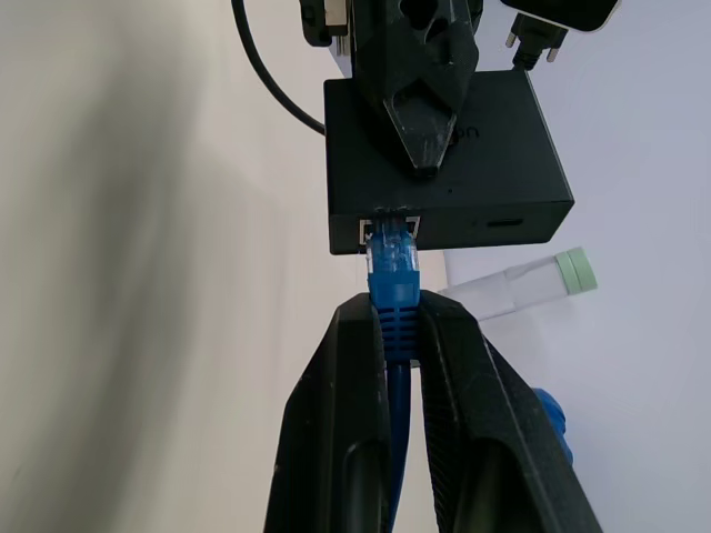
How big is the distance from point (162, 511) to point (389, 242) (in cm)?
15.0

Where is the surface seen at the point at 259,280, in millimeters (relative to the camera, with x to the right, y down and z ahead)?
(-58, 9, 283)

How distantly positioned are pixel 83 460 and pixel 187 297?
8.8cm

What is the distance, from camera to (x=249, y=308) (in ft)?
0.87

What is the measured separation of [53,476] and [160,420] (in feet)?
0.16

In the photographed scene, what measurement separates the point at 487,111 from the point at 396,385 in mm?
71

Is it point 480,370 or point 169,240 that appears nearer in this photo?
point 480,370

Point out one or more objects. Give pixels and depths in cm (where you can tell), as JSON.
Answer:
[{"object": "small black box", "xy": [443, 154], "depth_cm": 10.2}, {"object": "blue Ethernet cable", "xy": [391, 273]}]

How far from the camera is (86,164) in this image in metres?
0.18

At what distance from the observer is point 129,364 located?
178 mm

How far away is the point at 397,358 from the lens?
0.09 metres

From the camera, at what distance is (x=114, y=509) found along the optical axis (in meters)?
0.15

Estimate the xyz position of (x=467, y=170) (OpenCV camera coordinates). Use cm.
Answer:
(2.7, -2.2, 10.1)

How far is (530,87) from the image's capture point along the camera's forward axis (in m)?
0.12

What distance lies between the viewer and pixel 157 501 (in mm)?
169

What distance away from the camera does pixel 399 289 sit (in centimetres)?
8.9

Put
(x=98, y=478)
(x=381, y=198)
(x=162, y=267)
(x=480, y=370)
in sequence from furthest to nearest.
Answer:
(x=162, y=267) → (x=98, y=478) → (x=381, y=198) → (x=480, y=370)

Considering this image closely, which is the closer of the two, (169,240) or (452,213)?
(452,213)
